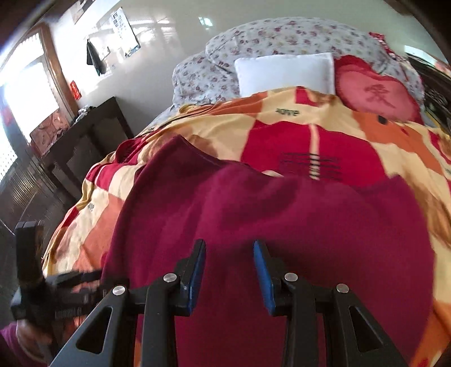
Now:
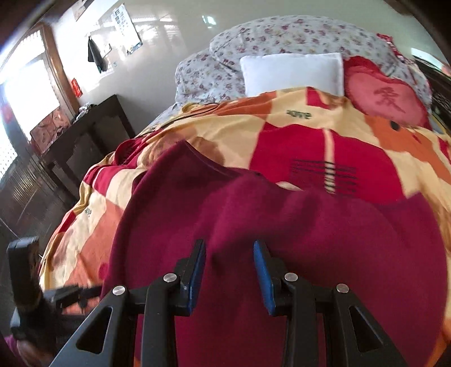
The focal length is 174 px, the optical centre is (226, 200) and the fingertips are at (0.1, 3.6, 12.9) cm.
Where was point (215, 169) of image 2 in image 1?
[210, 161]
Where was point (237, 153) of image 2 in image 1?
[229, 149]
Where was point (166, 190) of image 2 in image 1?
[163, 182]
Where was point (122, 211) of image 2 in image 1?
[123, 203]
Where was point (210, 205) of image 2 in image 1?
[205, 195]
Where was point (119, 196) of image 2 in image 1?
[121, 190]
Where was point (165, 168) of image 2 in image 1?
[163, 161]
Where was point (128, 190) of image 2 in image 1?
[129, 183]
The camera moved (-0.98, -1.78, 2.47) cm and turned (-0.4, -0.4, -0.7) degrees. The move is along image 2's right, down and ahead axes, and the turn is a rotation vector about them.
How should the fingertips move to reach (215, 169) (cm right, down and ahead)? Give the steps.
In image 1: (210, 161)
Lens distortion: too large to triangulate
Depth by eye ≈ 18.9 cm
Right of the camera = (x - centre x) · depth / focal length = (215 - 226) · 18.9 / 174 = -1.2 cm
Down from the camera = (y - centre y) · depth / focal length = (169 - 200) · 18.9 / 174 = -3.4 cm
From the fingertips = (right, down, depth) - fingertips = (-1.2, -3.4, 18.9) - (0.1, 3.6, 12.9) = (-1.3, -7.0, 6.0) cm
Between the fingers? no
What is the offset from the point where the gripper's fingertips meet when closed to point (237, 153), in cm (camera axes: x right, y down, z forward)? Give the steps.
In image 1: (229, 149)
Lens distortion: small
Without the rotation = (229, 149) rotated by (0.4, 0.4, 0.7) degrees = (231, 148)
Disparity in x = 231 - 237 = -6 px, too small to triangulate
Depth by eye ≈ 29.6 cm
Right of the camera = (x - centre x) · depth / focal length = (237 - 226) · 29.6 / 174 = 1.9 cm
Down from the camera = (y - centre y) · depth / focal length = (153 - 200) · 29.6 / 174 = -8.0 cm
From the fingertips = (right, down, depth) - fingertips = (1.9, -8.0, 29.6) - (0.1, 3.6, 12.9) = (1.8, -11.6, 16.7) cm
Between the fingers? no
